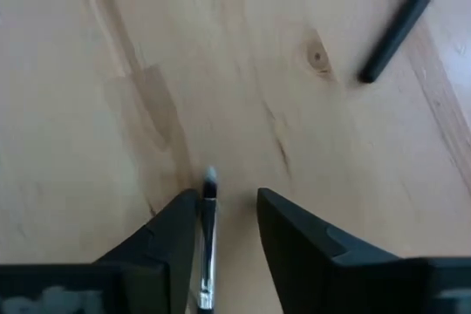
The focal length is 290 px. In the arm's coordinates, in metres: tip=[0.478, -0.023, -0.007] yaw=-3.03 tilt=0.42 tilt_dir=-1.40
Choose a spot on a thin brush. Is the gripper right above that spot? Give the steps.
Thin brush: at (208, 249)
Spot straight below the gripper: (230, 202)
Error right in the image ≈ -0.009 m
Error up in the image ≈ -0.017 m
Image right, in the arm's axes = (cos(yaw), sin(yaw)) = (cos(-3.03), sin(-3.03)) = (-0.994, -0.111)
Image up, in the arm's axes = (-sin(yaw), cos(yaw)) = (0.111, -0.994)
Move = error right × image right + error up × image up = -0.009 × (-0.994, -0.111) + (-0.017) × (0.111, -0.994) = (0.007, 0.018) m
Goal = tip + move = (0.478, -0.023) + (0.007, 0.018) = (0.485, -0.005) m
Distance to move = √(0.007² + 0.018²) = 0.019 m
Lined up (within 0.02 m)? 0.019 < 0.02, so yes
